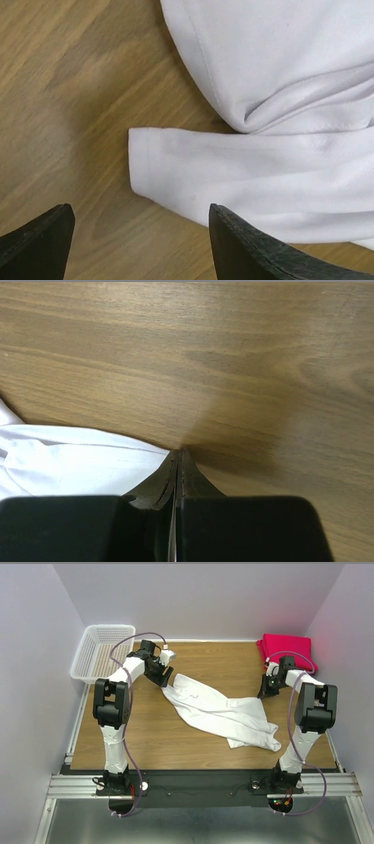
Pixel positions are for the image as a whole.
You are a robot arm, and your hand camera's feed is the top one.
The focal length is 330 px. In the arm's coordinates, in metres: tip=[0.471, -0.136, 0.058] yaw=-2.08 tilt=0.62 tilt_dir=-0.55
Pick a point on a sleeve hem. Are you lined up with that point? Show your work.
Sleeve hem: at (156, 159)
Where the gripper would land if lowered straight down: (140, 189)
Offset right in the image ≈ 0.009 m
Offset up in the image ≈ 0.015 m
Image right, in the arm's axes = (cos(yaw), sin(yaw)) = (cos(-2.08), sin(-2.08)) = (-0.487, -0.873)
Image up, in the arm's axes = (-sin(yaw), cos(yaw)) = (0.873, -0.487)
Move = offset right · image right + offset up · image up = 0.009 · (-0.487, -0.873) + 0.015 · (0.873, -0.487) = (0.009, -0.015) m
Goal = tip + move = (0.471, -0.136) + (0.009, -0.015) = (0.480, -0.151) m
Length of the move = √(0.009² + (-0.015)²) = 0.017 m
Lined up (within 0.02 m)? 0.017 < 0.02, so yes
